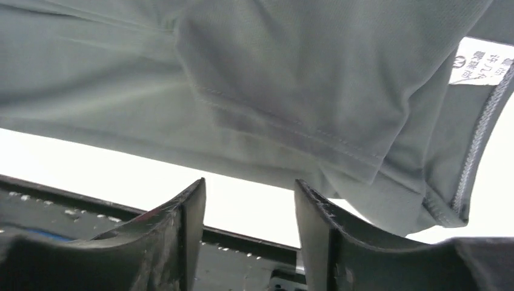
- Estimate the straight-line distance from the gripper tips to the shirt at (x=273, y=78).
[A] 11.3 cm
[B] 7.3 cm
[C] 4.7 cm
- B
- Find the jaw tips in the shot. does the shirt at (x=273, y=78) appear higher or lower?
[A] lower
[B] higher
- B
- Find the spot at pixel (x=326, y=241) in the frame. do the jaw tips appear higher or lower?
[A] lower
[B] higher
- B
